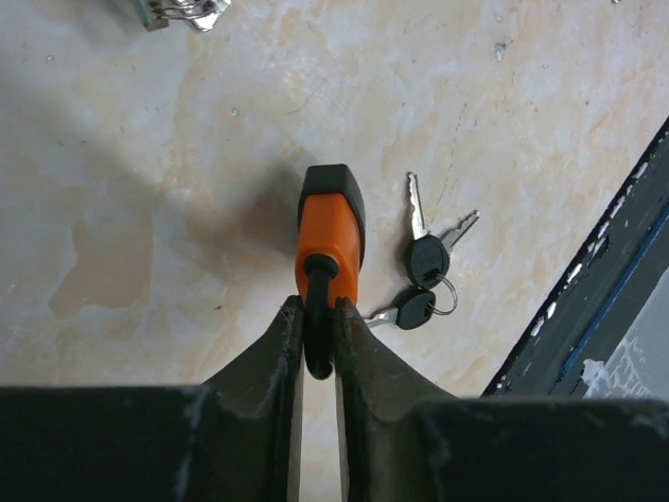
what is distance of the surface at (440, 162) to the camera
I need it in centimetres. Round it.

22 centimetres

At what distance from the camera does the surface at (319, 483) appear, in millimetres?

242 millimetres

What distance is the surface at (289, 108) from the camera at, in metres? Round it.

0.17 metres

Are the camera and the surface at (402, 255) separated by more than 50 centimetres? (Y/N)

N

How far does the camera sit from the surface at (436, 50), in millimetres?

203 millimetres

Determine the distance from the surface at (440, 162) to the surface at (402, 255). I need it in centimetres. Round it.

5 centimetres

